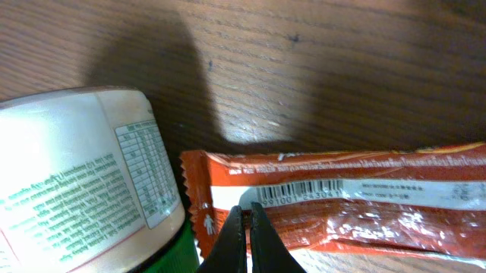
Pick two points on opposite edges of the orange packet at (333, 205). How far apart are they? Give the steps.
Actual size ≈ 4.3 cm
Edges: (333, 152), (333, 252)
Size in pixels = 252 − 152 = 100 px
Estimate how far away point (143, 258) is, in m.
0.079
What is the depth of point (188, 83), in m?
0.113
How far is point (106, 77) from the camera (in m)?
0.124
